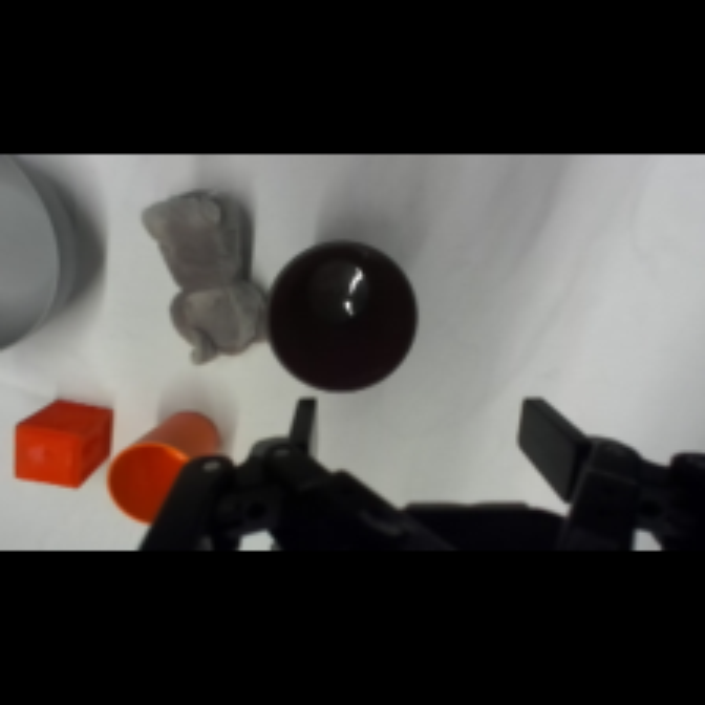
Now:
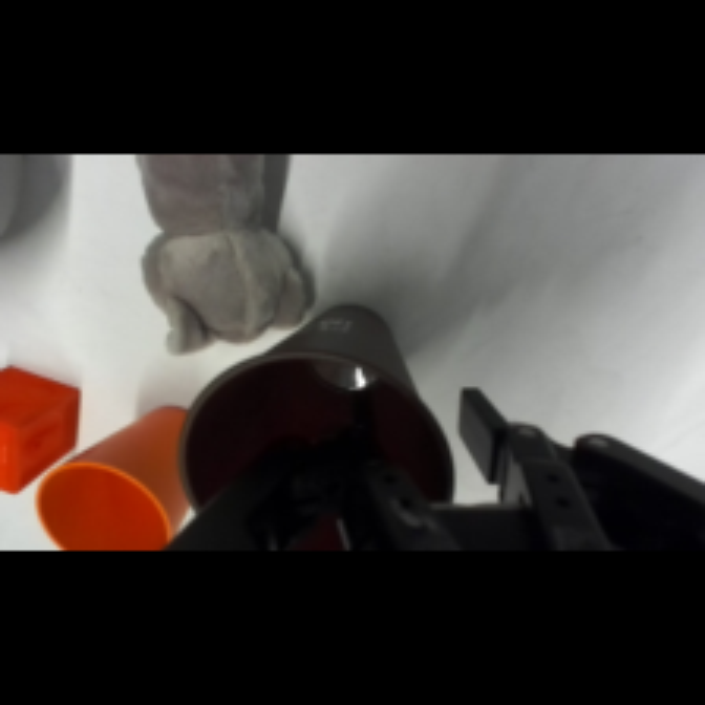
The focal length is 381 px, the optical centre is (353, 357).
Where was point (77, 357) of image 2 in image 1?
[110, 385]
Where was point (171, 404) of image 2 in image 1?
[183, 410]
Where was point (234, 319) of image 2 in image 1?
[232, 339]
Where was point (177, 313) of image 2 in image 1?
[198, 338]
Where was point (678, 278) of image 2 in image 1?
[499, 283]
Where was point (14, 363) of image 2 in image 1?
[61, 397]
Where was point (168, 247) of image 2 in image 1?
[189, 298]
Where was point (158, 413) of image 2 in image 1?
[177, 416]
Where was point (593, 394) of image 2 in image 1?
[468, 361]
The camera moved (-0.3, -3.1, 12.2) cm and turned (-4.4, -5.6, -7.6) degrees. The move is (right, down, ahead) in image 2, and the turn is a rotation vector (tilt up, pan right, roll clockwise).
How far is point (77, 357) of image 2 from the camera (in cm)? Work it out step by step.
Same point in image 1: (110, 385)
Lens distortion: small
Without the rotation = (110, 385) rotated by (4.4, 5.6, 7.6) degrees = (160, 327)
Parallax in x = 160 − 77 = 83 px
Pixels from centre = 160 − 353 = -193 px
Depth = (focal length × move right − pixels from centre × move ahead) / parallax = (381 × (-0.3) − (-193) × 12.2) / 83 = (-114.3 − (-2354.6)) / 83 = 2240.3 / 83 = 27.0 cm
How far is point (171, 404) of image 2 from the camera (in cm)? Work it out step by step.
Same point in image 1: (183, 410)
Lens distortion: small
Without the rotation = (183, 410) rotated by (4.4, 5.6, 7.6) degrees = (223, 360)
Parallax in x = 223 − 171 = 52 px
Pixels from centre = 223 − 353 = -130 px
Depth = (focal length × move right − pixels from centre × move ahead) / parallax = (381 × (-0.3) − (-130) × 12.2) / 52 = (-114.3 − (-1586)) / 52 = 1471.7 / 52 = 28.3 cm
